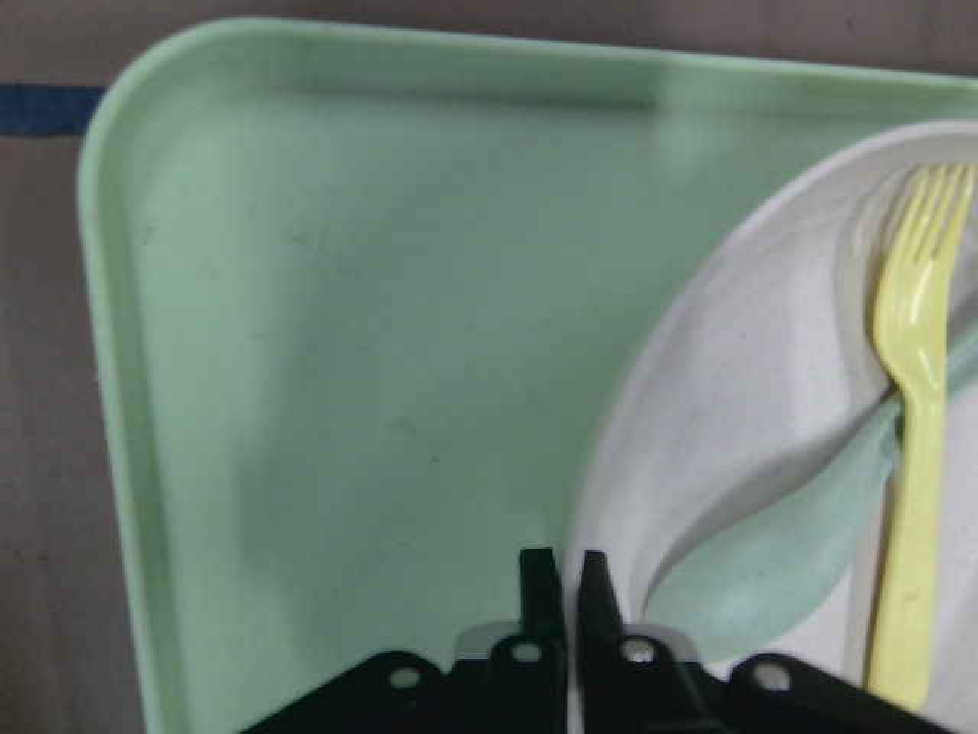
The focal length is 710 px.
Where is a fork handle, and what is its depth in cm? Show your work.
Location: (897, 679)
Endpoints: (885, 546), (937, 551)
Apparent size = √((937 − 885)² + (551 − 546)²) = 52 px
Actual size ≈ 1.6 cm
Distance = focal length × actual size / apparent size = 710 × 1.6 / 52 = 21.8 cm
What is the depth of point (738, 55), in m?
0.195
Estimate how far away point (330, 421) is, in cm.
16.9
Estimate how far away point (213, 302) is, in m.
0.157
